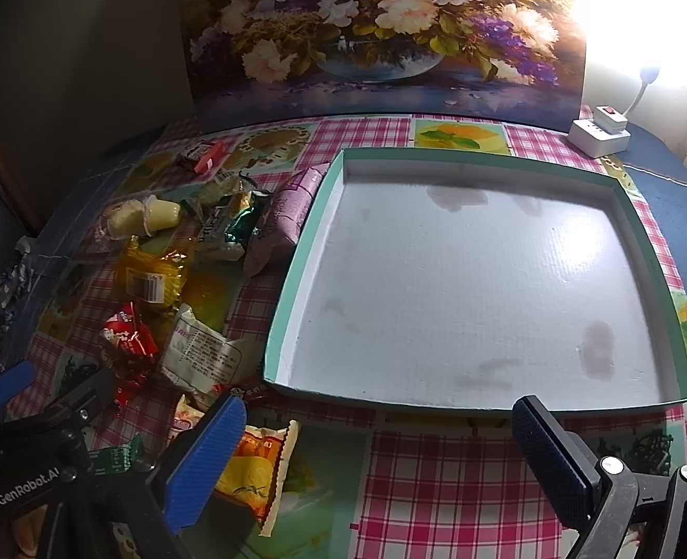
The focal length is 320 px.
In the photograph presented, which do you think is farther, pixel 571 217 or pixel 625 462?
pixel 571 217

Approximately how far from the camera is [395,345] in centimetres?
20.2

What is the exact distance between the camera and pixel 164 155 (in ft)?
1.539

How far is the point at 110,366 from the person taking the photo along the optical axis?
7.82 inches

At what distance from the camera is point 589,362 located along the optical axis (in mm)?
165

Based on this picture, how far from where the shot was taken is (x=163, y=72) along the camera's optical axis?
0.492m

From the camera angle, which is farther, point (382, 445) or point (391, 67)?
point (391, 67)

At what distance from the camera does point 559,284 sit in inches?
8.00

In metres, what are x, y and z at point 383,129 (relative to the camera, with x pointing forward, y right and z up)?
(0.369, 0.046, 0.190)

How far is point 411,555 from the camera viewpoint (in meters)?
0.123

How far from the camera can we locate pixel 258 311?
241 millimetres

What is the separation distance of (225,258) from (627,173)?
18.59 inches

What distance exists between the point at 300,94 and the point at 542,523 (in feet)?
1.733

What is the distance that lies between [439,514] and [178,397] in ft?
0.650

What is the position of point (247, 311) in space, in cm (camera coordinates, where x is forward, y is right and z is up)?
(24.3, -7.6, -2.4)

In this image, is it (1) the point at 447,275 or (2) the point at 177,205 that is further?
(2) the point at 177,205

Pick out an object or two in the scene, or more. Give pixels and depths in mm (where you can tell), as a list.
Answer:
- teal-rimmed white tray (287, 300): 211 mm
- white power strip (599, 133): 277 mm
- orange packet (258, 472): 140 mm
- flower painting (370, 23)

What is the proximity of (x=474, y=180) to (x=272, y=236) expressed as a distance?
196 millimetres
